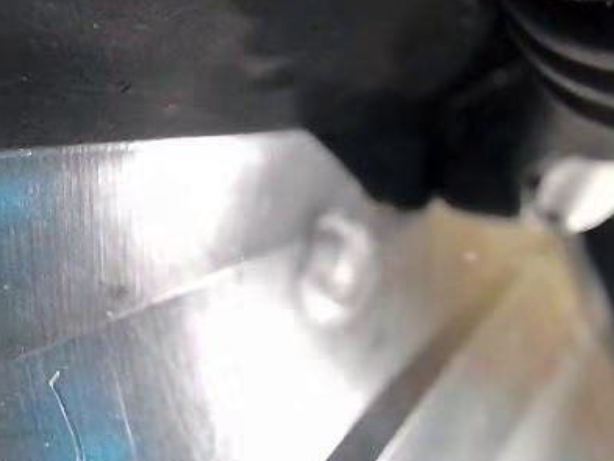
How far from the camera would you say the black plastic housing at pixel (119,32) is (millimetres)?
Around 48 mm
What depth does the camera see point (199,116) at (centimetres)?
Around 6.8 cm
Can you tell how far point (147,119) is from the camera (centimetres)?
Around 6.4 cm
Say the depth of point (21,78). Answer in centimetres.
Around 4.7 cm
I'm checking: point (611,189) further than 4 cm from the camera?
Yes
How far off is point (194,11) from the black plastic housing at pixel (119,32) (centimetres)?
Around 0.8 cm
